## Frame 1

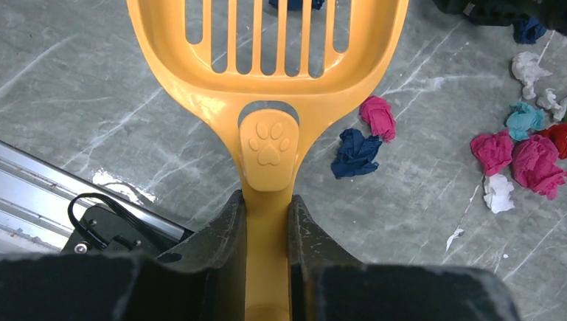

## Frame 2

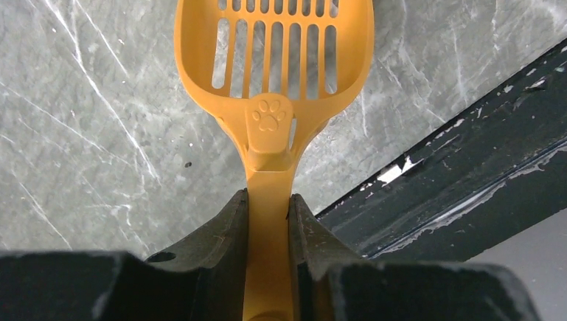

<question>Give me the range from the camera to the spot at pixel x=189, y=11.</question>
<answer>about 156 millimetres</answer>
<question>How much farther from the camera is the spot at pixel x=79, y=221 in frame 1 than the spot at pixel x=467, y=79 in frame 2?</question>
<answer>49 millimetres</answer>
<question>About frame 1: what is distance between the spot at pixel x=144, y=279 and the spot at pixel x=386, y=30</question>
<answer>about 124 millimetres</answer>
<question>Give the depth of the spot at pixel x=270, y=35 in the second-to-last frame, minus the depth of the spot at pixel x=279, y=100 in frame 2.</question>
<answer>193 millimetres</answer>
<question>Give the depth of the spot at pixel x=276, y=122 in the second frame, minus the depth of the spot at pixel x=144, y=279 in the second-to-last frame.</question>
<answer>79 millimetres</answer>
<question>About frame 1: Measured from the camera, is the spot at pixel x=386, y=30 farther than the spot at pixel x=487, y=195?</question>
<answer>no</answer>
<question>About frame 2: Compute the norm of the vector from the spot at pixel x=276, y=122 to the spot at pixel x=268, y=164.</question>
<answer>about 17 millimetres</answer>
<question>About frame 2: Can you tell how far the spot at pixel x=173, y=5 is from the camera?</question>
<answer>about 216 millimetres</answer>
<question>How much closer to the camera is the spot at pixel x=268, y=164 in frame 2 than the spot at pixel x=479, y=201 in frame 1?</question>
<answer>255 millimetres</answer>
